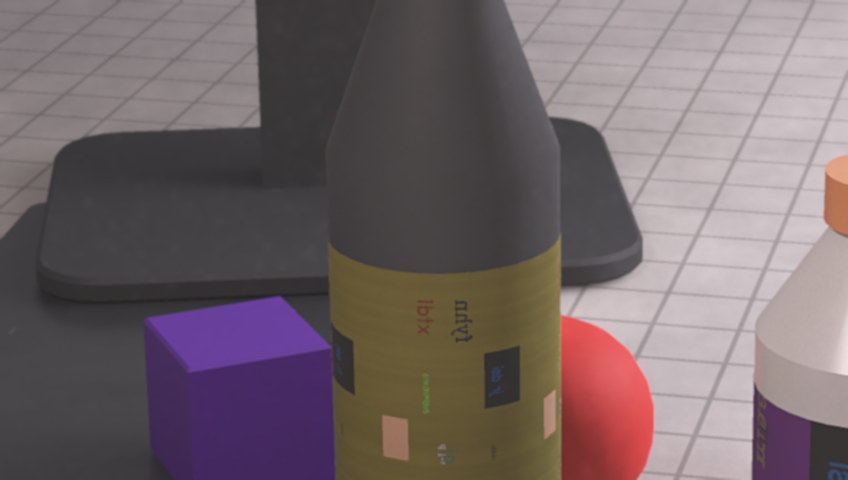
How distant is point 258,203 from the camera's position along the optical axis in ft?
3.54

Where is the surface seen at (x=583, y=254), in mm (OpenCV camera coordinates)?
(57, 5, 1022)

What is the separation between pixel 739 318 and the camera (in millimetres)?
994

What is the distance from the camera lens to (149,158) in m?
1.13

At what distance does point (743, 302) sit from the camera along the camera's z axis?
39.69 inches

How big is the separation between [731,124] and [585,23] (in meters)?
0.17

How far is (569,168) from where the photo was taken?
1.11 m

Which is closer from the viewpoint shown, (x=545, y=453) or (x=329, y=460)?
(x=545, y=453)

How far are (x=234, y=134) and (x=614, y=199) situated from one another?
0.17 m

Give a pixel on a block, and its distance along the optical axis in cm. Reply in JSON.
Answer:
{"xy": [240, 394], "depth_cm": 84.9}

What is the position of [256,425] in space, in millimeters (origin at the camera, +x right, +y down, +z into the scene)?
(-50, 55, 854)

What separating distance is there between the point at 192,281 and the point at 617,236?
15.5 centimetres

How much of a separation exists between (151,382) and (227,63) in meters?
0.43

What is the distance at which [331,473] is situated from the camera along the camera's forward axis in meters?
0.87

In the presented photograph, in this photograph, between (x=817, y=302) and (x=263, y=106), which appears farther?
(x=263, y=106)

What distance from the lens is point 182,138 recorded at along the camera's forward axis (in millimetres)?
1155

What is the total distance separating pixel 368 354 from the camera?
72.8 cm

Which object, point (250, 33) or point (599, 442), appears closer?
point (599, 442)
